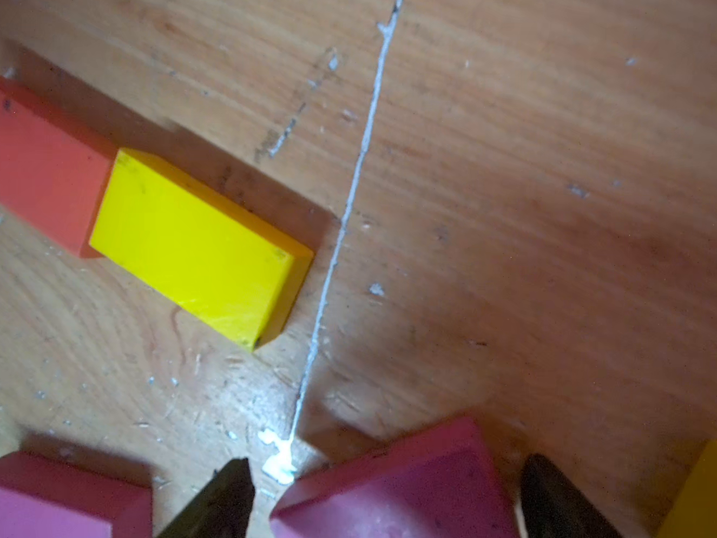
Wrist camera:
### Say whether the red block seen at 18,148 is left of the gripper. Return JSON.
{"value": true}

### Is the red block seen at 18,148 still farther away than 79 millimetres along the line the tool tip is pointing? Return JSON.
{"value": false}

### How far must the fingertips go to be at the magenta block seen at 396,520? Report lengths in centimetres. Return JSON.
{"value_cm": 0.9}

